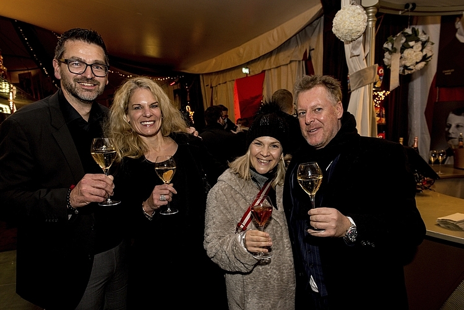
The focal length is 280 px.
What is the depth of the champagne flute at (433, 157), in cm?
372.5
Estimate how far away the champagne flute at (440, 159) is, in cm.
379.5
